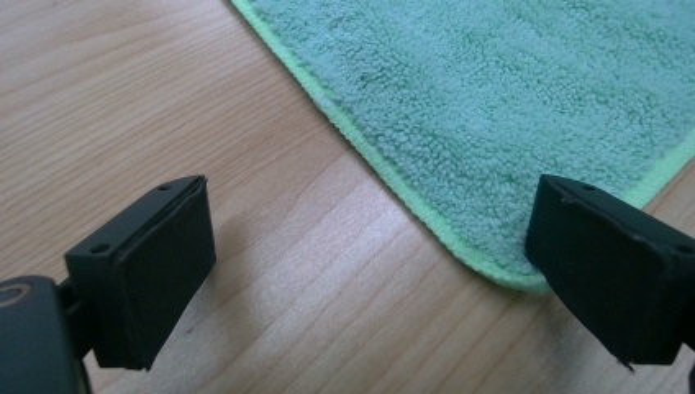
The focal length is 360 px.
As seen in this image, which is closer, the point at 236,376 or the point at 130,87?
the point at 236,376

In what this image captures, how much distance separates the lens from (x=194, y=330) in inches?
3.69

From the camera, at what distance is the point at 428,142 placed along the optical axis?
0.377 feet

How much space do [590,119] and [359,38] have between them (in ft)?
0.278

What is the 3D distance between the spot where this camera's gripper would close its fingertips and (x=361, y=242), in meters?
0.014

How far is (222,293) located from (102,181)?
0.181 ft

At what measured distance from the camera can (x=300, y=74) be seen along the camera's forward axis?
0.417 feet

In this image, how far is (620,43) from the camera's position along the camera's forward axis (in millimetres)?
130

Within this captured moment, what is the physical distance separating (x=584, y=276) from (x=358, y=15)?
0.387 feet

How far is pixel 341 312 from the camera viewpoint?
0.095 m

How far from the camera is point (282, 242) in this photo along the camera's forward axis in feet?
0.337

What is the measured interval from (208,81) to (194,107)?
12mm

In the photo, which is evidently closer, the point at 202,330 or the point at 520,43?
the point at 202,330

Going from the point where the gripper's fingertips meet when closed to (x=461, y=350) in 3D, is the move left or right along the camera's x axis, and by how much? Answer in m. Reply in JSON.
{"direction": "right", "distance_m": 0.019}

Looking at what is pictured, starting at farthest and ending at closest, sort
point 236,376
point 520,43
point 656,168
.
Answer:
point 520,43
point 656,168
point 236,376

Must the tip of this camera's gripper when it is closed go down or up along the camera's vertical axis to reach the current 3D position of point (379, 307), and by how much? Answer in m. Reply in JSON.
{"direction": "down", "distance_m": 0.023}

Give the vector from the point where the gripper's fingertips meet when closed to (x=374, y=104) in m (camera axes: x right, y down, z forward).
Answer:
(-0.001, -0.038, 0.009)

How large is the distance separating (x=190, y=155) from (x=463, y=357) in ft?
0.328

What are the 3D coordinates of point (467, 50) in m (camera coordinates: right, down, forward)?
(0.045, -0.054, 0.130)

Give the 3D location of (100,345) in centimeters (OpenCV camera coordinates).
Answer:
(-4.3, 2.6, 6.2)

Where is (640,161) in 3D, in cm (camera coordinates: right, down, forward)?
(9.2, -1.1, 11.0)

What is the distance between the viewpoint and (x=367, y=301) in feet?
0.314

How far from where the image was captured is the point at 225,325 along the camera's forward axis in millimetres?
94

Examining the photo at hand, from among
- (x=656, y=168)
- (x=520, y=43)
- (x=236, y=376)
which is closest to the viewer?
(x=236, y=376)

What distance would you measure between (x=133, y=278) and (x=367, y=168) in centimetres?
7.1

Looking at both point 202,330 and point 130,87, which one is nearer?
point 202,330

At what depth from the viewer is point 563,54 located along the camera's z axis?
0.421ft
